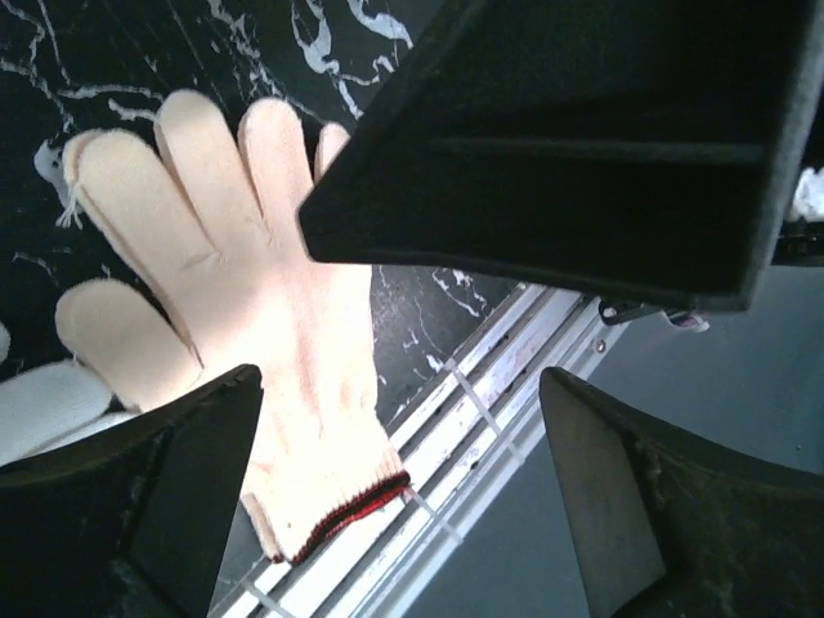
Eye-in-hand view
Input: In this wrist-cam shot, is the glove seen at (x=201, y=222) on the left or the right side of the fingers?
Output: Left for the glove seen at (x=201, y=222).
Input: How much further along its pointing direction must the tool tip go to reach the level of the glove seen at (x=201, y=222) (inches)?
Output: Estimated 3.4 in.
